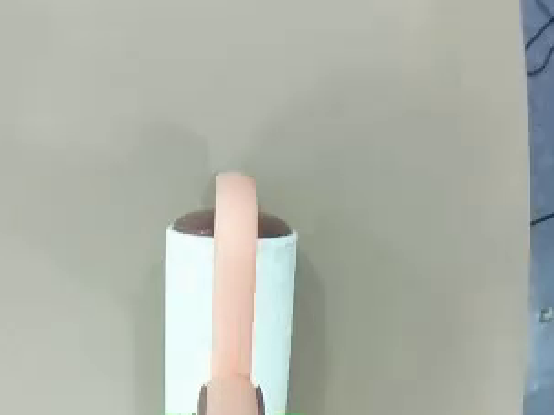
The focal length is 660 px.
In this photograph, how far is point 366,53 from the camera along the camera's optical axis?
0.247m

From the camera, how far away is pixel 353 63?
0.810ft

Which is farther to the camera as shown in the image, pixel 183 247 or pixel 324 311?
pixel 324 311

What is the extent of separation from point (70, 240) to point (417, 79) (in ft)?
0.488

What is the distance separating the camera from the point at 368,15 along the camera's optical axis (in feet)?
0.805

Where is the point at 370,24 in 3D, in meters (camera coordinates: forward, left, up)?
(0.246, -0.035, 0.070)

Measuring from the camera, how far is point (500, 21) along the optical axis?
0.803ft

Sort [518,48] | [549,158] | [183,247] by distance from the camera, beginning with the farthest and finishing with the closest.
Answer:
[549,158]
[518,48]
[183,247]

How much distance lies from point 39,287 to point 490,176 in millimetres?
185

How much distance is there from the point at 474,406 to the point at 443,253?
65 millimetres

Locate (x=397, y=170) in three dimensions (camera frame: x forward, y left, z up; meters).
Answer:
(0.249, -0.046, 0.014)

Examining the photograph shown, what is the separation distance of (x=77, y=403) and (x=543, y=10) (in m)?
0.982

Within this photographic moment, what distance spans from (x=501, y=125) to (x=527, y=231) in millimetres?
43

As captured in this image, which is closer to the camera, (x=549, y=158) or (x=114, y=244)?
(x=114, y=244)

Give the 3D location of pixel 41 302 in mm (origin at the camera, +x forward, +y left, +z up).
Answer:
(256, 96, -38)

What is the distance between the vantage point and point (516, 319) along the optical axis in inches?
9.89

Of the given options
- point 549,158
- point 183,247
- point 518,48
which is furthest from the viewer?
point 549,158

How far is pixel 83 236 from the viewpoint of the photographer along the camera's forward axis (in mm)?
254

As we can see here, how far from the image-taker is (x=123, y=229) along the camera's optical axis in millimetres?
254

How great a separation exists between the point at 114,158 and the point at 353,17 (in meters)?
0.106

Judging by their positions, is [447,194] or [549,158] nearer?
[447,194]

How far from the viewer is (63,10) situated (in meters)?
0.249

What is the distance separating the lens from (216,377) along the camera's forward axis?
0.159m
